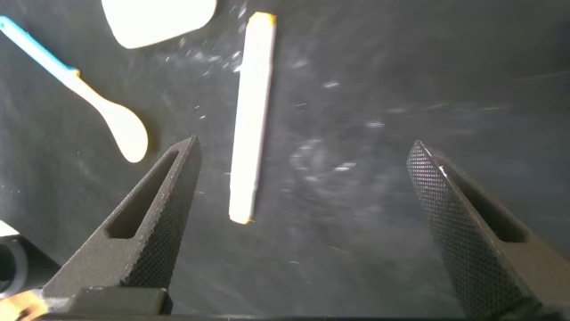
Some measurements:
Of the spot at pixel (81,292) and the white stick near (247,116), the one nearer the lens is the spot at pixel (81,292).
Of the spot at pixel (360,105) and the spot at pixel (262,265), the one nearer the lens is the spot at pixel (360,105).
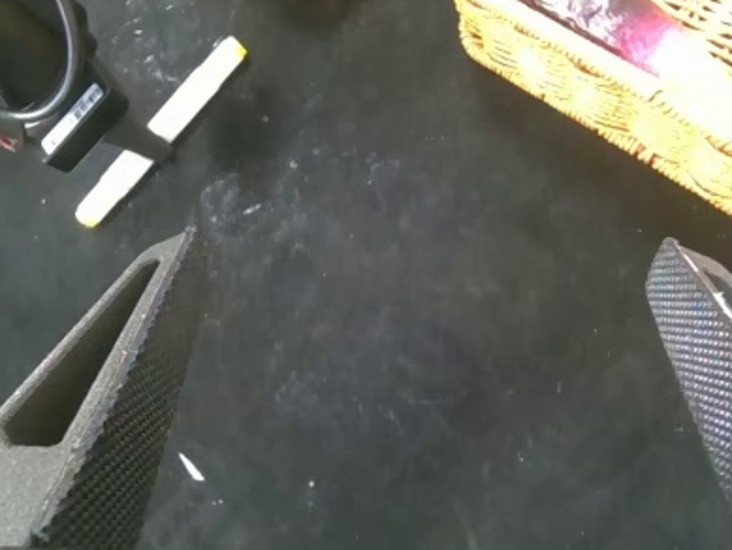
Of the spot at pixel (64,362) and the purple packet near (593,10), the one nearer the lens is the spot at pixel (64,362).
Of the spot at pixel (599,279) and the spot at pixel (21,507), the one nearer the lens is the spot at pixel (21,507).
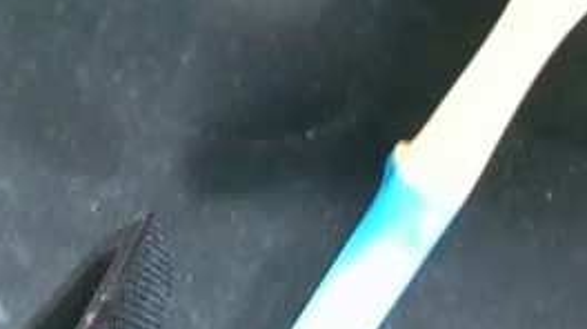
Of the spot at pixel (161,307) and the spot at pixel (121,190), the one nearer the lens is the spot at pixel (161,307).
